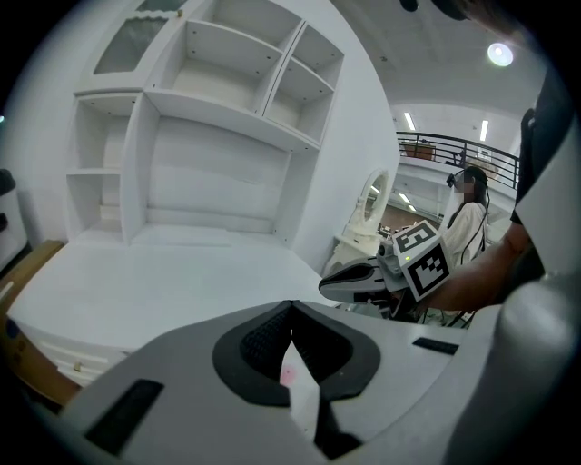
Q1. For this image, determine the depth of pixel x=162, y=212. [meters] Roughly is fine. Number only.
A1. 0.51

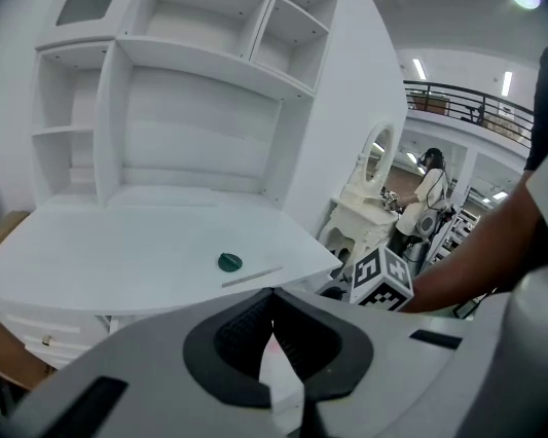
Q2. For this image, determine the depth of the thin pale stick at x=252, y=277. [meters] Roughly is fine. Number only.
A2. 0.33

